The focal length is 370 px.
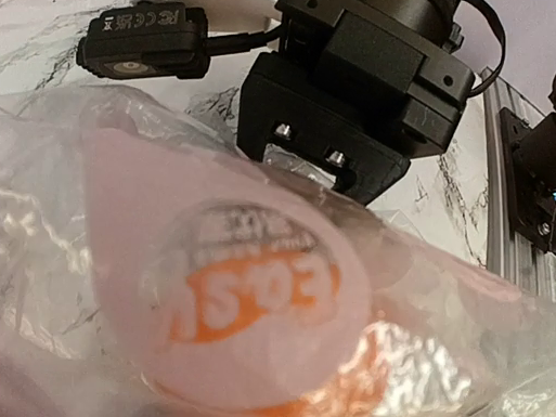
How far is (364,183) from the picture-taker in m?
0.128

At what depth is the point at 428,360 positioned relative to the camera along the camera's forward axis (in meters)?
0.159

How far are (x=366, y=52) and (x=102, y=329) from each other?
136 millimetres

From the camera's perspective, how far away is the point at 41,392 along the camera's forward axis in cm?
10.8

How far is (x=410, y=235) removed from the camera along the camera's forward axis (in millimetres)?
206

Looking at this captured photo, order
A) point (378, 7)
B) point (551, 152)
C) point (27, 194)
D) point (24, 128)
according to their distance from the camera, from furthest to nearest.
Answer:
point (551, 152) → point (24, 128) → point (27, 194) → point (378, 7)

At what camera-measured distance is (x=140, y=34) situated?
12.2cm

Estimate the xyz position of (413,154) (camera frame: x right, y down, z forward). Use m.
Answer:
(0.046, -0.019, 0.118)

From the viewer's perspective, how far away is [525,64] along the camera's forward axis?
1.375 ft

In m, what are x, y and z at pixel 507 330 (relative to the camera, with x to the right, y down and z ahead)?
(0.145, 0.076, 0.190)

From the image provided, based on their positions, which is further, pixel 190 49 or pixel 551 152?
pixel 551 152

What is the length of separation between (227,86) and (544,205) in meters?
0.296

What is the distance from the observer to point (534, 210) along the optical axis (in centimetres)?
26.8

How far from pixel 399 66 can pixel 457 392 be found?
0.525ft

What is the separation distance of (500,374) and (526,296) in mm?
75

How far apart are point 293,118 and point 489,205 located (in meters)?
0.220

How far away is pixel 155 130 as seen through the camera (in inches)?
7.29

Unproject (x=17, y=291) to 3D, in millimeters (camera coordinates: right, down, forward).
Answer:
(-110, 32, 125)

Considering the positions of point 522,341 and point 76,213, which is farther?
point 522,341

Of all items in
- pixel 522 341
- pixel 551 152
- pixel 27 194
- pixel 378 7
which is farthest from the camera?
pixel 551 152

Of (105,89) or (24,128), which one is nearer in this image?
(24,128)

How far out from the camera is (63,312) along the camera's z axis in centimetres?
12.8

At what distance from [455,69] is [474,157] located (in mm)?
237
